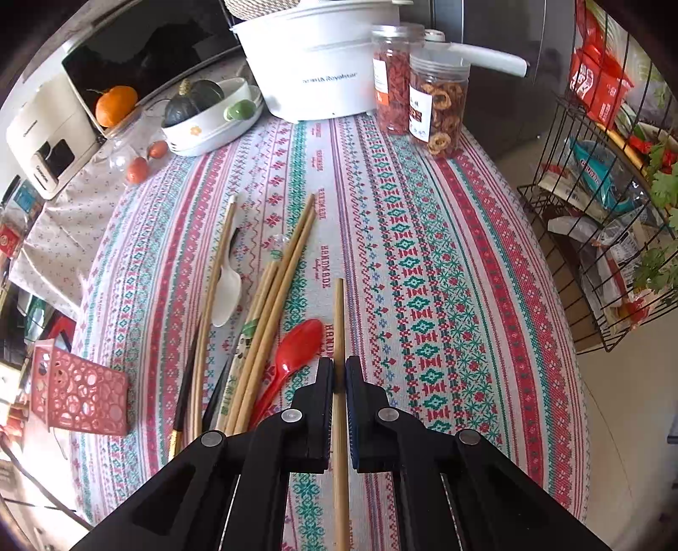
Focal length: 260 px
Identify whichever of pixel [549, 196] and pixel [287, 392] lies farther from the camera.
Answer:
The farther one is pixel [549, 196].
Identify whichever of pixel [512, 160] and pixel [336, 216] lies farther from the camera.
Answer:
The farther one is pixel [512, 160].
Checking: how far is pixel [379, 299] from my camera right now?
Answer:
Somewhere near 0.190 m.
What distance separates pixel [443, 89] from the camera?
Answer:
Maybe 0.166 m.
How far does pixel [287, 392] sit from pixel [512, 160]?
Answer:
Best guess: 0.898 m.
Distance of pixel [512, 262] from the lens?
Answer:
0.180 m.
